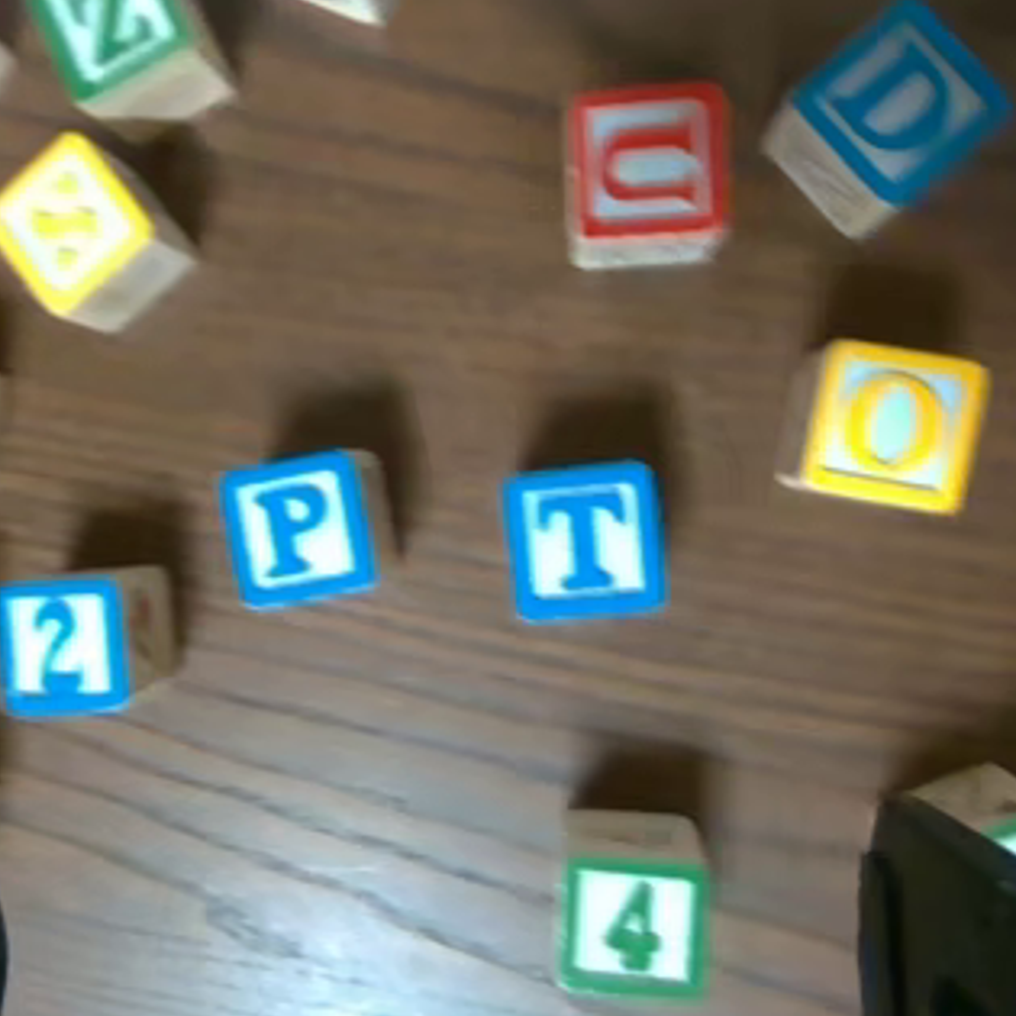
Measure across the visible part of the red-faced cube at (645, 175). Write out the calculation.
Physical span ≈ 3.2 cm
Endpoints: (569, 175), (730, 175)
Span in the image = 730 - 569 = 161 px
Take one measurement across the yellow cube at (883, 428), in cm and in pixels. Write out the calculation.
Physical span ≈ 3.0 cm
Endpoints: (870, 502), (899, 350)
Span in the image = √((899 - 870)² + (502 - 350)²) = 155 px
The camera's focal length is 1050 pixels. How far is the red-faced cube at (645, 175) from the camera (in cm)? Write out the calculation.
Depth = focal length × physical span / span in the image = 1050 × 3.2 / 161 = 20.9 cm
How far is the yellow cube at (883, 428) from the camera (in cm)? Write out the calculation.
Depth = focal length × physical span / span in the image = 1050 × 3.0 / 155 = 20.3 cm
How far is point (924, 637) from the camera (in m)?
0.234
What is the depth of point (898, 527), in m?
0.234
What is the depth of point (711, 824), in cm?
24.4
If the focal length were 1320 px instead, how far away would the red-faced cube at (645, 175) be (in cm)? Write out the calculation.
Depth = focal length × physical span / span in the image = 1320 × 3.2 / 161 = 26.2 cm
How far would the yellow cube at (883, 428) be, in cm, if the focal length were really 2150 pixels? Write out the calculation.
Depth = focal length × physical span / span in the image = 2150 × 3.0 / 155 = 41.6 cm
